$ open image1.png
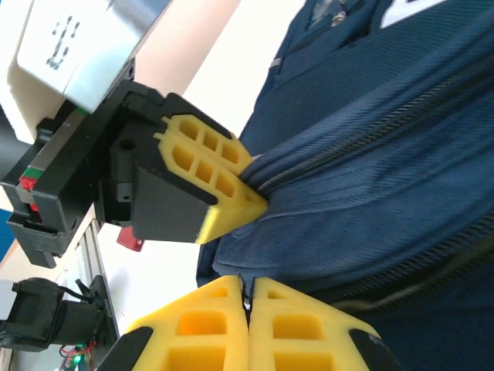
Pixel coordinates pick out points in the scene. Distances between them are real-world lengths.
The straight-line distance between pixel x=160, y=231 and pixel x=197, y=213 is 28 millimeters.
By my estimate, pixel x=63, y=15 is 78 millimeters from the camera.
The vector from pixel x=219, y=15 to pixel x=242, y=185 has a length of 686 millimeters.
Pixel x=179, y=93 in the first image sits 725 millimeters from the camera.
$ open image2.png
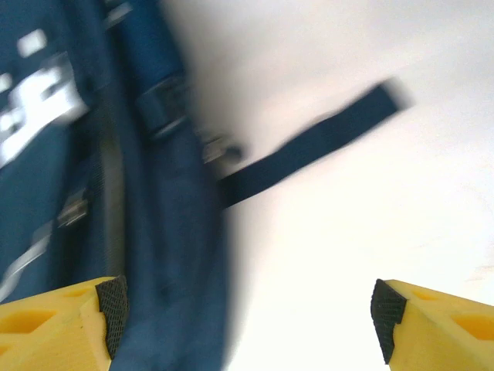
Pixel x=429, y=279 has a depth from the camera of 192 millimeters.
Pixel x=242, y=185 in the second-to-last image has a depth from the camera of 148 millimeters.
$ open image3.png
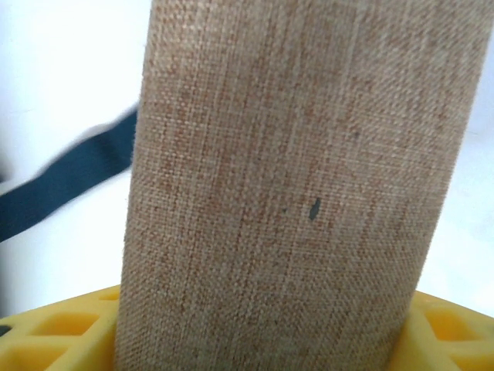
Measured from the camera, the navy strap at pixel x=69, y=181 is 172 millimeters away.
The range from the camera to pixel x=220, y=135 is 56 millimeters.
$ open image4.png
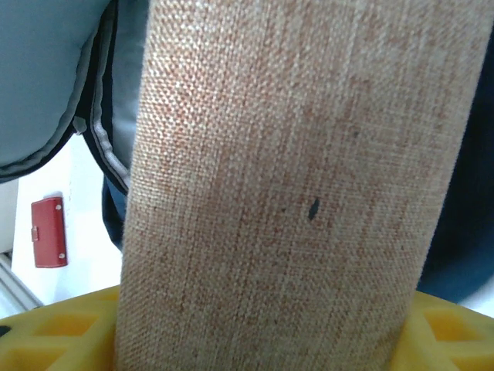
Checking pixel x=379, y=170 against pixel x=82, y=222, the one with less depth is pixel x=379, y=170.
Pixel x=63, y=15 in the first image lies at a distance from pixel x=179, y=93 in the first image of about 679 millimeters.
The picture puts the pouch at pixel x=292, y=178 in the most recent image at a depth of 55 millimeters.
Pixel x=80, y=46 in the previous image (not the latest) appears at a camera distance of 164 millimeters.
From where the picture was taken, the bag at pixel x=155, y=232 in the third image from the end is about 190 millimeters away.
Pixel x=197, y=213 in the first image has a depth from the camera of 137 millimeters.
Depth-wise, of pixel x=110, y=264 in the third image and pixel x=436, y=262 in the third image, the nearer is pixel x=436, y=262 in the third image.
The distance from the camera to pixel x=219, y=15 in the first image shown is 704 millimeters.
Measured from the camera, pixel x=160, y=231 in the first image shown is 151 millimeters away.
